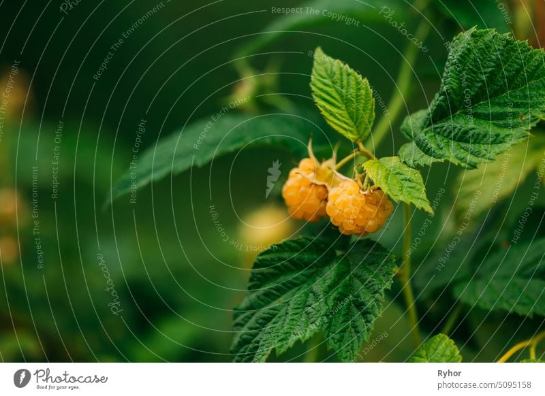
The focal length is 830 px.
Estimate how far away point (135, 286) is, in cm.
38.8
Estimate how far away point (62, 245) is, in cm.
40.7
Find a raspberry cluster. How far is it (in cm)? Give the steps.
Location: (334, 199)
Endpoints: (286, 182), (385, 218)
Size in the image = √((385 - 286)² + (218 - 182)²) = 105 px
True size ≈ 3.0 cm
Distance from the camera = focal length · true size / size in the image = 830 · 3.0 / 105 = 23.7 cm
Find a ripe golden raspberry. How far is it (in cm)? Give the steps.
Location: (357, 209)
Endpoints: (328, 202), (389, 215)
Size in the image = √((389 - 328)² + (215 - 202)²) = 62 px
True size ≈ 1.7 cm
Distance from the camera = focal length · true size / size in the image = 830 · 1.7 / 62 = 22.8 cm
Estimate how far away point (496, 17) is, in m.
0.293
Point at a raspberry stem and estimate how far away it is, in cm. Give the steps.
Location: (407, 279)
Endpoints: (404, 205), (416, 346)
Size in the image = √((416 - 404)² + (346 - 205)²) = 142 px
True size ≈ 4.5 cm
Distance from the camera = focal length · true size / size in the image = 830 · 4.5 / 142 = 26.3 cm
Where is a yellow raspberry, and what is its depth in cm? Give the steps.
Location: (305, 192)
Endpoints: (300, 160), (308, 220)
Size in the image = √((308 - 300)² + (220 - 160)²) = 61 px
True size ≈ 1.8 cm
Distance from the camera = focal length · true size / size in the image = 830 · 1.8 / 61 = 24.5 cm
